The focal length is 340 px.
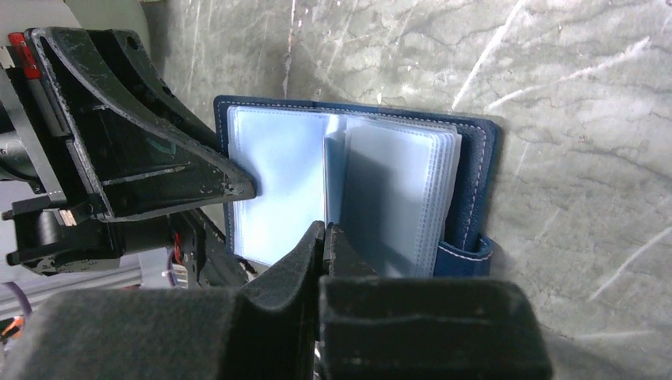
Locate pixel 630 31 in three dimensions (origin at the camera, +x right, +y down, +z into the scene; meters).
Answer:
(0.079, -0.043, 0.093)

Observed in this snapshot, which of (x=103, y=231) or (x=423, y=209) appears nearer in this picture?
(x=423, y=209)

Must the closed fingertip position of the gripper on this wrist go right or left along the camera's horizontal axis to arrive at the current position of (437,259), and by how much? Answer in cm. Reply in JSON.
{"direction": "right", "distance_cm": 4.4}

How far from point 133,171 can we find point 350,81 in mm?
131

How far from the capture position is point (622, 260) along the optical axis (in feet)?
0.329

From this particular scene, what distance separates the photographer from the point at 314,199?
186mm

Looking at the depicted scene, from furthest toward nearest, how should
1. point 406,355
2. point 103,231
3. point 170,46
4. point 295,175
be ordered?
point 170,46
point 103,231
point 295,175
point 406,355

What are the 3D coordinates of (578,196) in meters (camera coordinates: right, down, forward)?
(0.074, 0.003, 0.107)

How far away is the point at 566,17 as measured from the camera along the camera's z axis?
10.4cm

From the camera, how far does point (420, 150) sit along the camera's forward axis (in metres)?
0.130

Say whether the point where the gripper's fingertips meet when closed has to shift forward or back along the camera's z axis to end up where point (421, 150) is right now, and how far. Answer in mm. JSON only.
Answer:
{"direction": "back", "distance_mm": 19}

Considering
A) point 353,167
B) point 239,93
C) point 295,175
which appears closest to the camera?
point 353,167

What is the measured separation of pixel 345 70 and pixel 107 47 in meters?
0.135

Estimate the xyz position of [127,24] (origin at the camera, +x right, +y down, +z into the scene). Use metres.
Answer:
(-0.237, -0.181, 0.375)

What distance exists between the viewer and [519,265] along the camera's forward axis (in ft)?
0.404

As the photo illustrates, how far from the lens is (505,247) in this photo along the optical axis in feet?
0.414

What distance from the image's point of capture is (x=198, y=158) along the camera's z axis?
19.0cm

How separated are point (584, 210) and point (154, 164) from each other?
0.660 feet

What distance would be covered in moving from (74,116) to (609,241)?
23.0 cm

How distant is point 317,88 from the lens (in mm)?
201

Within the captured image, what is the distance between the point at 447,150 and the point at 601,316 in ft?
0.232

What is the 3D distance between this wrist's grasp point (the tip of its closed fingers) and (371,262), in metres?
0.028

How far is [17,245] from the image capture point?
32.1 centimetres

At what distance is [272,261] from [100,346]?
18.5cm

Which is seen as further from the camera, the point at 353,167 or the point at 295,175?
the point at 295,175

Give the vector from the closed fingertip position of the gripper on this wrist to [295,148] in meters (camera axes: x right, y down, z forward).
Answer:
(-0.019, -0.040, 0.034)

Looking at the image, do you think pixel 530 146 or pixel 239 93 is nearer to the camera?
pixel 530 146
